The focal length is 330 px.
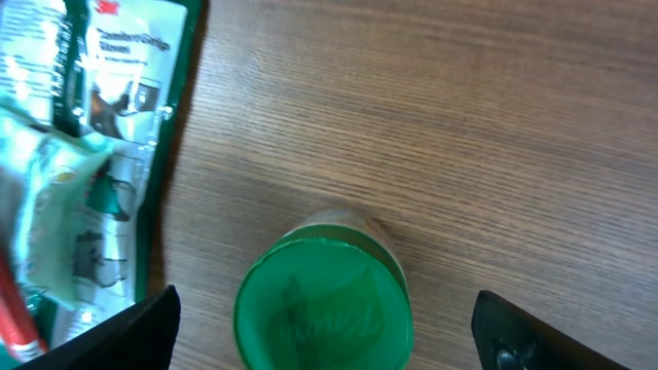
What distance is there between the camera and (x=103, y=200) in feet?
0.657

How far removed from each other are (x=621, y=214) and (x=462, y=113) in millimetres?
101

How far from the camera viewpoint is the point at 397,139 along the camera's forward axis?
0.193 m

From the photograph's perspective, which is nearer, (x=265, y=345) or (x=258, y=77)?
(x=265, y=345)

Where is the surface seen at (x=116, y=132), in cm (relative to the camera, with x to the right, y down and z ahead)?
(-12.6, -3.1, 19.9)

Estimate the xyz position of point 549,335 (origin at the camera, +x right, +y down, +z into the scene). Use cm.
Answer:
(4.5, 3.1, 6.7)

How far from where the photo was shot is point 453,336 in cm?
19.4

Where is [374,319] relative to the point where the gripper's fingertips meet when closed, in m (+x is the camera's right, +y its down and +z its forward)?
(0.017, 0.012, 0.021)

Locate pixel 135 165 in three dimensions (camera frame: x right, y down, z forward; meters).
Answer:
(-0.113, -0.011, 0.197)

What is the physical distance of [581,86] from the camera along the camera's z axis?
0.585 ft

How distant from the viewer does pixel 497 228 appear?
18.8cm

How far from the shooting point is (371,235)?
143 millimetres

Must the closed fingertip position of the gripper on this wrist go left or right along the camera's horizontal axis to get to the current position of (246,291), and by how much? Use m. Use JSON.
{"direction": "left", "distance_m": 0.028}

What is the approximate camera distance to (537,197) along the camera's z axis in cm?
18.4

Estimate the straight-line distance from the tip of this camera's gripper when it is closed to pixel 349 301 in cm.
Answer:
2.4

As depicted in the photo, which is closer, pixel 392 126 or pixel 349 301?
pixel 349 301

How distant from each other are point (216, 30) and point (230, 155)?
7.8 cm

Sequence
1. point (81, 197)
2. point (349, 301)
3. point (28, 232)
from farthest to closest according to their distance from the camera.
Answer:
point (81, 197) → point (28, 232) → point (349, 301)

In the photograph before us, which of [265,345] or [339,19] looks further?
[339,19]

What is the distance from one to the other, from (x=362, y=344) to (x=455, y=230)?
0.331ft

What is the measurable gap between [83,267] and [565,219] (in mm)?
291

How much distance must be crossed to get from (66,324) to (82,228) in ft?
0.217

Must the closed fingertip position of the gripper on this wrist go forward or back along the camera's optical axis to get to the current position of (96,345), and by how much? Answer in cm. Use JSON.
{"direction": "back", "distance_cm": 3.2}

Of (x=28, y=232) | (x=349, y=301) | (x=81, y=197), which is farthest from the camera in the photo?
(x=81, y=197)

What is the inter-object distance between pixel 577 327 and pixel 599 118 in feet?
0.379

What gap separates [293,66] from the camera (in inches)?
7.87

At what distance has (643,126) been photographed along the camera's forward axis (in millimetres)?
175
